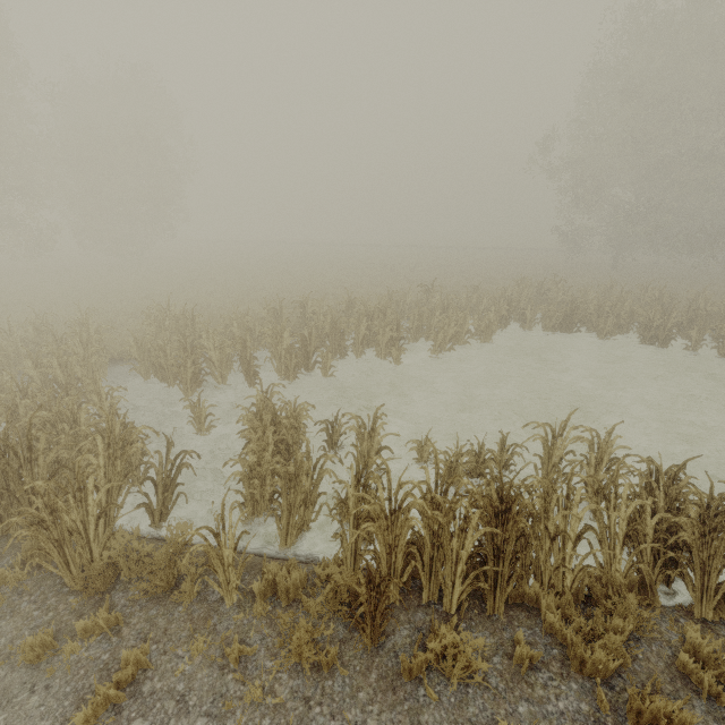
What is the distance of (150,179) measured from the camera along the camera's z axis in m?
31.4

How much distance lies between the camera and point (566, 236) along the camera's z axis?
31391 millimetres

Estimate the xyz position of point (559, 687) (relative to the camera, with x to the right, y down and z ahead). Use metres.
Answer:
(2.05, 3.39, 3.79)

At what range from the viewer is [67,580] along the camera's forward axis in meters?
4.74

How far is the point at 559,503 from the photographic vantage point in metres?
4.94

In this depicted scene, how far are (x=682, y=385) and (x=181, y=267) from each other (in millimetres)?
34923

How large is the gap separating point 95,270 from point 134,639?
103 feet

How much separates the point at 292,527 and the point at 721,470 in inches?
377

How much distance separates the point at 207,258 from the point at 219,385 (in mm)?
30813

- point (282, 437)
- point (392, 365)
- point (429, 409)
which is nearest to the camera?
point (282, 437)

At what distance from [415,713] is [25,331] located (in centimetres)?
1532

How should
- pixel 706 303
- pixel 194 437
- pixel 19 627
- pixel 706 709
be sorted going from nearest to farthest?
pixel 706 709 < pixel 19 627 < pixel 194 437 < pixel 706 303

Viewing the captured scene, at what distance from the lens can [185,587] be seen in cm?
448

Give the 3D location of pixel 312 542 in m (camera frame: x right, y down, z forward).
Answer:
(-0.88, 3.14, 6.34)

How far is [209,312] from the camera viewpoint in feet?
57.5

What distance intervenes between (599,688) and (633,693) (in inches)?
11.4

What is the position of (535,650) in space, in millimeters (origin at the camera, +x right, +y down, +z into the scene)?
(1955, 3262, 4102)

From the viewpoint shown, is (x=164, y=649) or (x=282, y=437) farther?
(x=282, y=437)

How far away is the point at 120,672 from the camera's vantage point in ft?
12.1

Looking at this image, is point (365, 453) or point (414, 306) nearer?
point (365, 453)

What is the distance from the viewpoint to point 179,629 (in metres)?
4.29

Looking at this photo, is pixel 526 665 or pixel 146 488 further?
pixel 146 488
